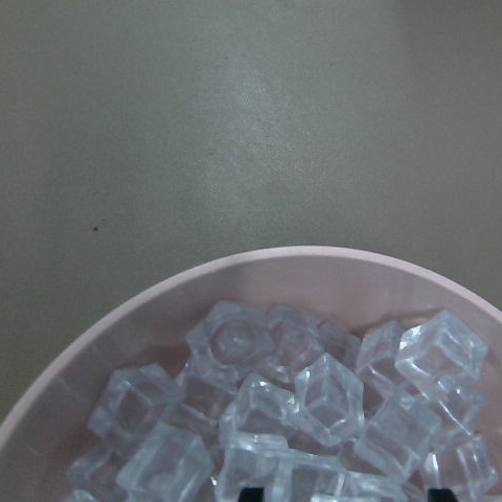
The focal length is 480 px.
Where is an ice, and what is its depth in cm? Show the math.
Pixel: (441, 355)
Endpoints: (413, 384), (469, 328)
Size in the image = sqrt((469 - 413)**2 + (384 - 328)**2) = 79 px
True size ~ 2.9 cm
Depth = focal length * true size / size in the image = 480 * 2.9 / 79 = 17.6 cm
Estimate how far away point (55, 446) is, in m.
0.149
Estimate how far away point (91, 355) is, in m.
0.144
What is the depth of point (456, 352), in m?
0.171
